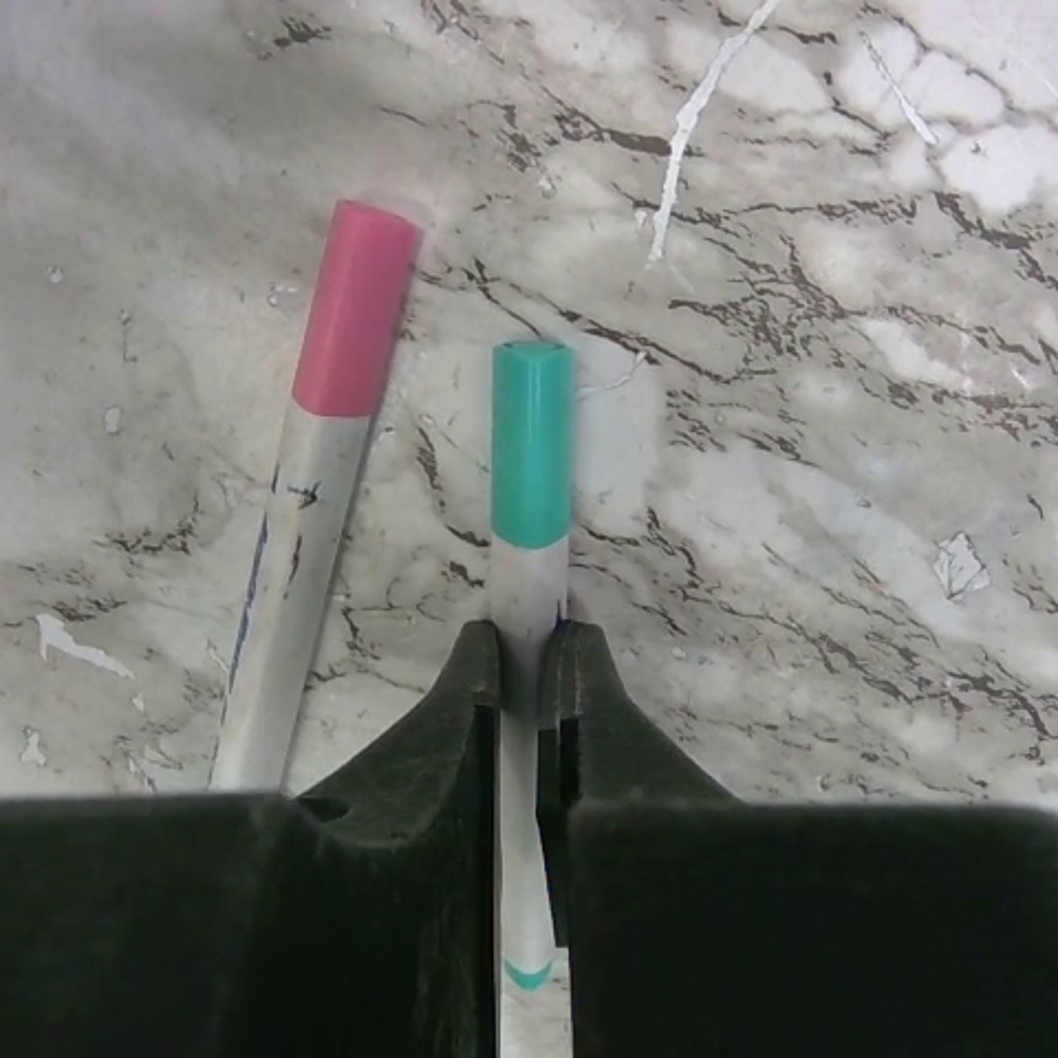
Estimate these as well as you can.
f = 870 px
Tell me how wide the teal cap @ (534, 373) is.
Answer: 1.2 cm
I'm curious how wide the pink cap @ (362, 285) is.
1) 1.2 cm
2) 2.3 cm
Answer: 1
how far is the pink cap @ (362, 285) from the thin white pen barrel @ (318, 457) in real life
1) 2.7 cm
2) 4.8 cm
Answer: 1
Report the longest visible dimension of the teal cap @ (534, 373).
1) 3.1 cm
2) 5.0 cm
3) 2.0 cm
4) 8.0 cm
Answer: 1
